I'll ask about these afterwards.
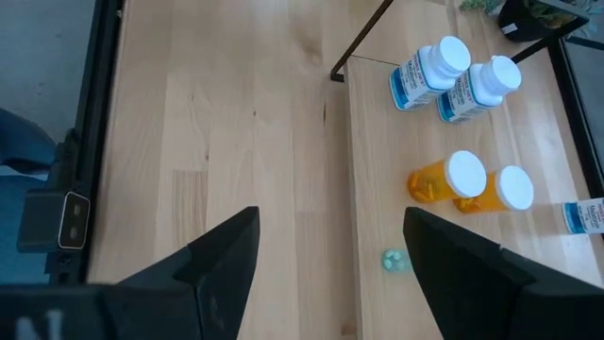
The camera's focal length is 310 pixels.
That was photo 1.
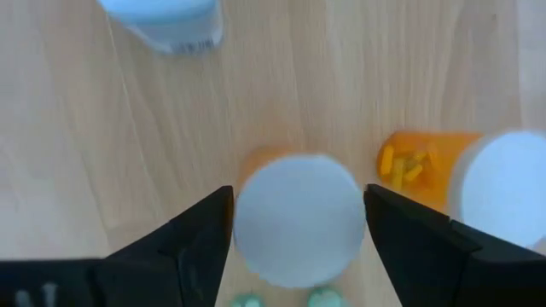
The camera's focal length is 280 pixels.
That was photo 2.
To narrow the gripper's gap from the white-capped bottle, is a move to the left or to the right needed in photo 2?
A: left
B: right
A

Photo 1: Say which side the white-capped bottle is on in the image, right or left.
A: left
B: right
B

